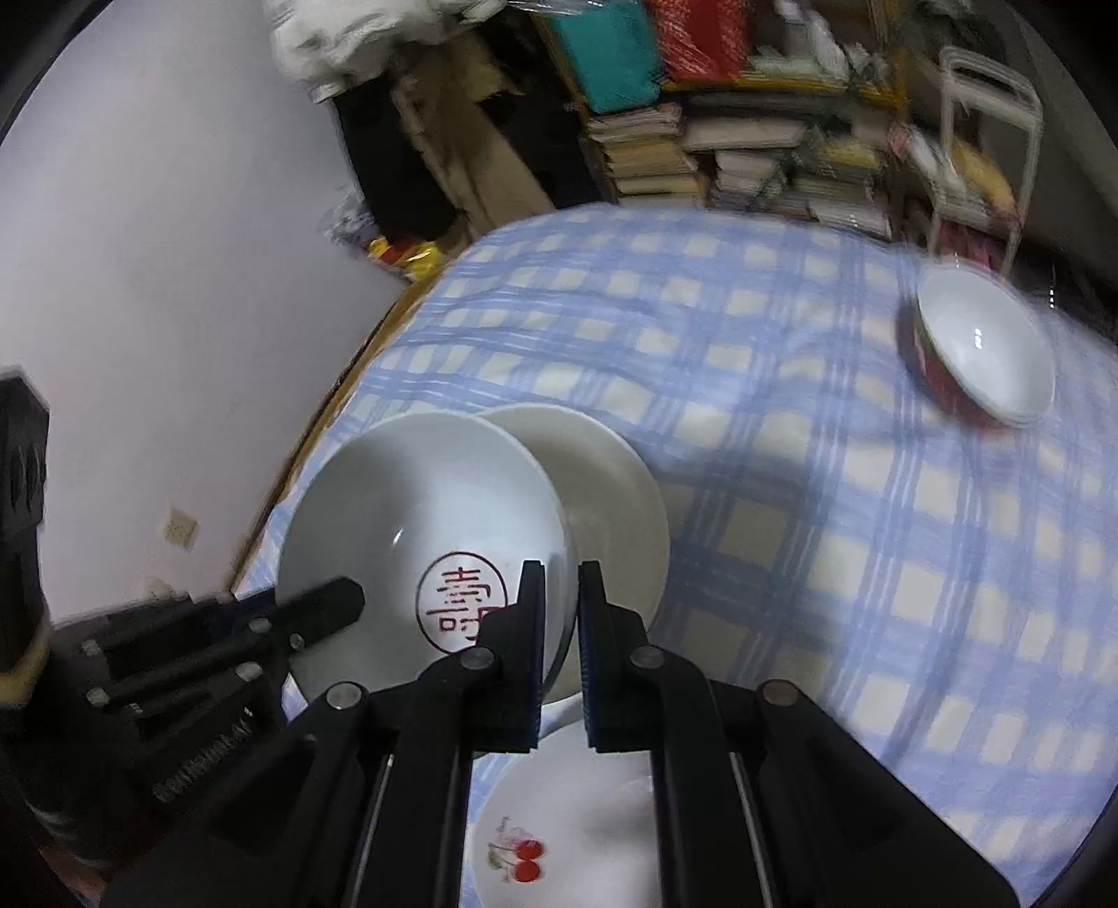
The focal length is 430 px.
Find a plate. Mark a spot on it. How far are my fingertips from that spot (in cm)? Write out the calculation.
Where the fingertips would meet: at (562, 582), depth ≈ 12.9 cm
Plate: at (607, 489), depth ≈ 18.2 cm
Ahead = object depth - fingertip depth = 18.2 - 12.9 = 5.3 cm
Right of the fingertips ≈ 2.0 cm
Down from the fingertips ≈ -2.6 cm
Straight-line distance = sqrt(ahead^2 + right^2 + down^2) = sqrt(5.3^2 + 2.0^2 + (-2.6)^2) = 6.2 cm
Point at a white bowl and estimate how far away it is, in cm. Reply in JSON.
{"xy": [432, 508], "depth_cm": 16.2}
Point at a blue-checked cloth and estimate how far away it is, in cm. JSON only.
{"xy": [867, 550], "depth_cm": 17.0}
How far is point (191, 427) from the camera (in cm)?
75.1
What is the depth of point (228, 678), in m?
0.073
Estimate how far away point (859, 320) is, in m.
0.222
